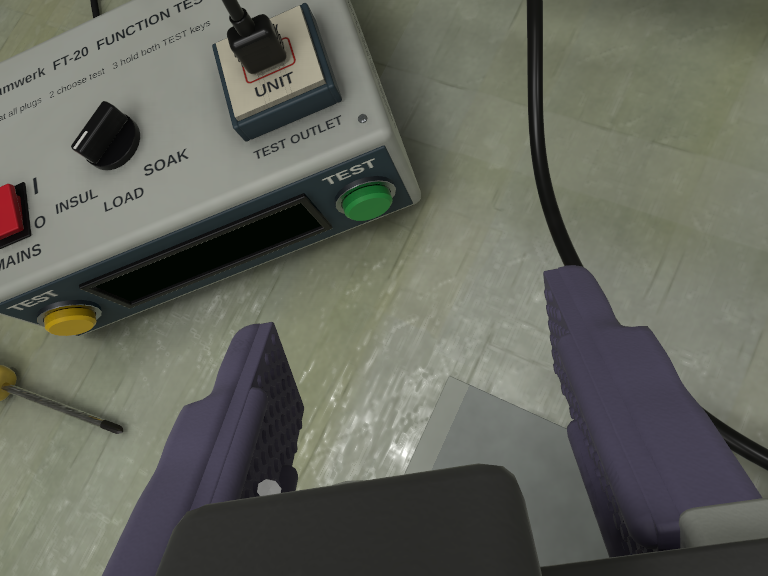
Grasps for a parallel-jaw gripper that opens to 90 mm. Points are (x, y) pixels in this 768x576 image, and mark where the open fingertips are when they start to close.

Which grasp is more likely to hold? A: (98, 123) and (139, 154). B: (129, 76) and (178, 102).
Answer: A

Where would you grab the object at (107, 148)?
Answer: [[77, 197], [141, 85]]

